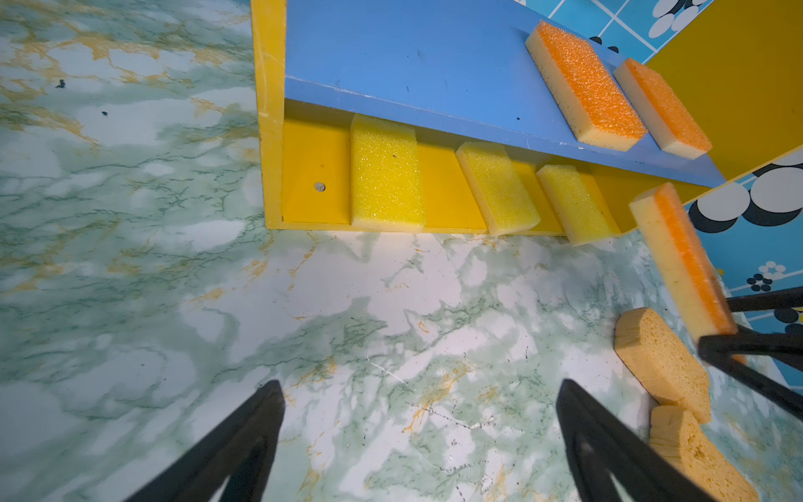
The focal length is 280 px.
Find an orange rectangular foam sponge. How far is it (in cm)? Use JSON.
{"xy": [600, 116], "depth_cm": 21.5}
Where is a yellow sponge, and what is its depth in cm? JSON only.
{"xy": [386, 175], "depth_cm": 27.6}
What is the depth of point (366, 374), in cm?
22.3
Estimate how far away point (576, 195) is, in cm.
40.5
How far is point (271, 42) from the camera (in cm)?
11.7
